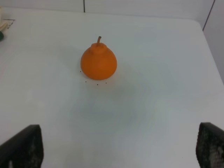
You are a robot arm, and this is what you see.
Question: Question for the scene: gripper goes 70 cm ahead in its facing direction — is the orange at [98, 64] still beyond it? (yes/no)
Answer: no

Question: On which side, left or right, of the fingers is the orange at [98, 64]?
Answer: Left for the orange at [98, 64].

